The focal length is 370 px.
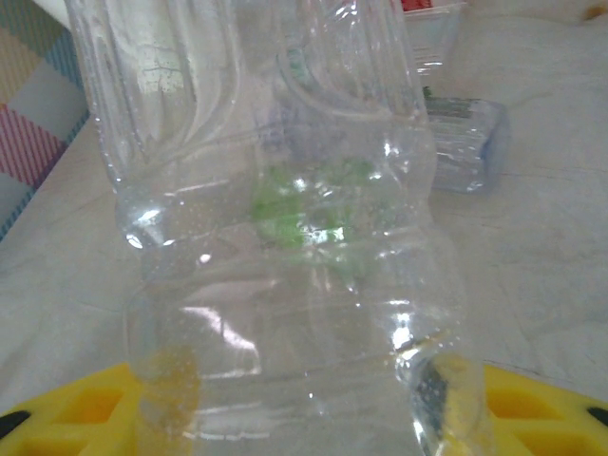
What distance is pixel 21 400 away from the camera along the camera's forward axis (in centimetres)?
34.8

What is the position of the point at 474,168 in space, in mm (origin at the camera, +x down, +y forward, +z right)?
(-33, 204, 96)

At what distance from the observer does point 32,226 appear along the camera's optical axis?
49.3cm

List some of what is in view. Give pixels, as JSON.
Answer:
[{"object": "clear crumpled bottle", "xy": [285, 266]}]

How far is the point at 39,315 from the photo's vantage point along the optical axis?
0.40 meters

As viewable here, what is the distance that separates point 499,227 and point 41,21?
2.186ft

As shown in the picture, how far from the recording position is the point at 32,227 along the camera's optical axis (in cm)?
49.2

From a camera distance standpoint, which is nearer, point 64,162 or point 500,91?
point 500,91

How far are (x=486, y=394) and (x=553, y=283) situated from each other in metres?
0.16

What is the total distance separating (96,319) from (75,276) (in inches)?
2.94

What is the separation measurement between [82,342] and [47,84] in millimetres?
438

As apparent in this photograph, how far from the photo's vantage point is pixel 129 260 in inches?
14.28

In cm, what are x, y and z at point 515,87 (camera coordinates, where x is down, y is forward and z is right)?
(-9.6, 25.0, 14.6)

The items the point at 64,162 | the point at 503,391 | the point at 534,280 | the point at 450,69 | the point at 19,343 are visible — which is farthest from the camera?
the point at 64,162

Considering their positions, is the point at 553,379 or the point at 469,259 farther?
the point at 469,259

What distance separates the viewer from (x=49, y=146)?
59.2 cm

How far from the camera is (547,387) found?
6.9cm

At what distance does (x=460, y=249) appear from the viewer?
22.1 cm
